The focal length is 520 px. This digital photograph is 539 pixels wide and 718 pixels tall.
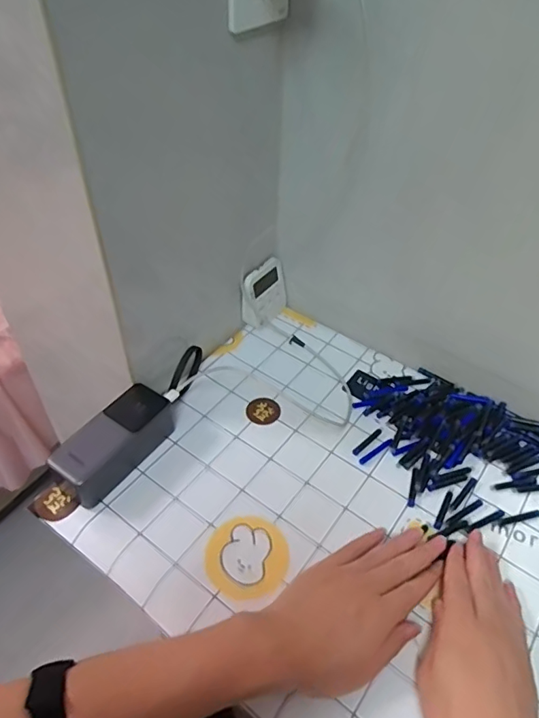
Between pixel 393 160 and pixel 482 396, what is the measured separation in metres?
0.301

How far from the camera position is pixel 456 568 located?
468mm

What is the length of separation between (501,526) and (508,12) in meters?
0.458

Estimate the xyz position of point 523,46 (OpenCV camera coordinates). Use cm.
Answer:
(20.5, -25.2, 41.6)

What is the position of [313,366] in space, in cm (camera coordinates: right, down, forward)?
(5.8, 1.0, 67.6)

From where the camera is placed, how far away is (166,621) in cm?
45.1

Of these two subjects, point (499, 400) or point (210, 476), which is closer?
point (210, 476)

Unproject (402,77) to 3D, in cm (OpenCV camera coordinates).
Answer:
(12.5, -26.4, 48.2)

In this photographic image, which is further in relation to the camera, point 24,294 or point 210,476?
point 24,294

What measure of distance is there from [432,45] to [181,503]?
488mm

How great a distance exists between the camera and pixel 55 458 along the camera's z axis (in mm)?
515

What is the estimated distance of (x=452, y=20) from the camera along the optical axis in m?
0.429

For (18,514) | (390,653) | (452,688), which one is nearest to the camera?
(452,688)

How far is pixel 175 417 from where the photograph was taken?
0.599m

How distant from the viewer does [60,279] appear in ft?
2.941

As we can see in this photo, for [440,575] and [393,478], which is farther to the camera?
[393,478]

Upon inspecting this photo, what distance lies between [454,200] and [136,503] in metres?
0.452

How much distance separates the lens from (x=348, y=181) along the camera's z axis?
57.9 centimetres

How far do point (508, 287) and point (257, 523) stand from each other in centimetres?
36.0

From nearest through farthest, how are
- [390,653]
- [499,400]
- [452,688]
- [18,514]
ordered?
[452,688] < [390,653] < [499,400] < [18,514]

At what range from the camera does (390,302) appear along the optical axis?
2.187 ft

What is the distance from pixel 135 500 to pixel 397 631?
27.7 cm

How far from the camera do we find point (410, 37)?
45.7 cm
